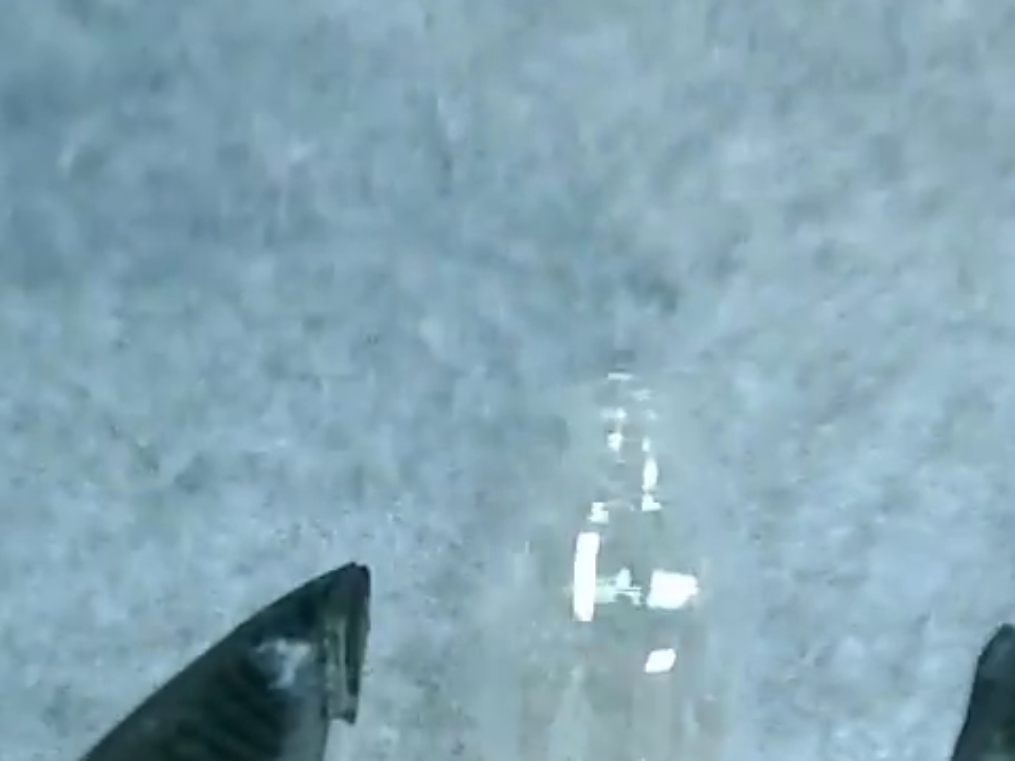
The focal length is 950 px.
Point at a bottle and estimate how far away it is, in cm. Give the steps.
Pixel: (611, 660)
Edges: (484, 647), (741, 650)
Size in pixels = sqrt((741 - 484)^2 + (650 - 647)^2) = 257 px
True size ≈ 4.7 cm
Depth = focal length * true size / size in pixels = 950 * 4.7 / 257 = 17.4 cm
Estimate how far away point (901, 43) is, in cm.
14.0
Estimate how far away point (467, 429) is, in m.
0.16
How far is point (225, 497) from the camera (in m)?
0.16
